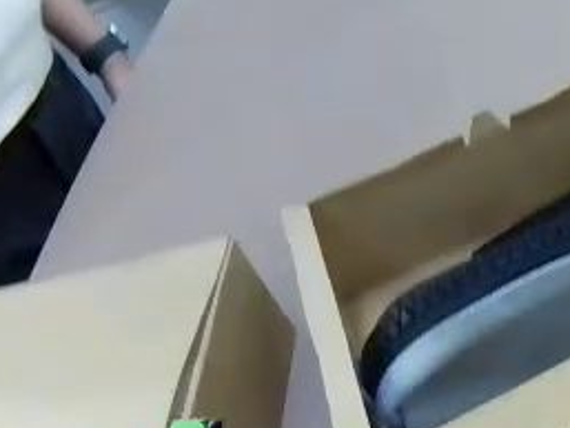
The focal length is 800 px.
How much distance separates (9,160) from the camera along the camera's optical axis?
83.7 cm

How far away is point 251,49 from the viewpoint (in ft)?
2.552

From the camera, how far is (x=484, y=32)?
639mm

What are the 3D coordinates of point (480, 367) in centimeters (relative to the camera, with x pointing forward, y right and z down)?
(32.4, 8.0, 6.4)

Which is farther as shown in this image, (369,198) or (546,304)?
(369,198)

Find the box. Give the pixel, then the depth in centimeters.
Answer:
(502, 167), 45.6 centimeters

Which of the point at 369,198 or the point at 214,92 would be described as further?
the point at 214,92

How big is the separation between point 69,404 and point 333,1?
1.710 ft

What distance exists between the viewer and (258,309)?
45.0 cm

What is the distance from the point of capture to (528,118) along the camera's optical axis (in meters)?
0.443

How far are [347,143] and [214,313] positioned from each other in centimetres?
23.9

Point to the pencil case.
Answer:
(568, 309)

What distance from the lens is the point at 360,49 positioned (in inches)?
27.28

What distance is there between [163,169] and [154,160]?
18mm

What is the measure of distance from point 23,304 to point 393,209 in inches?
8.96

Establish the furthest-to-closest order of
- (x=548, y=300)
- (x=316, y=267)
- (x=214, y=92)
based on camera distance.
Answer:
(x=214, y=92), (x=316, y=267), (x=548, y=300)

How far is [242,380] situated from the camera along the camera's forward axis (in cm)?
41.7

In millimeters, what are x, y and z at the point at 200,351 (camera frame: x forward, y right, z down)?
(387, -42, 66)

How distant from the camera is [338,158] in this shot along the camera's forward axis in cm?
59.4
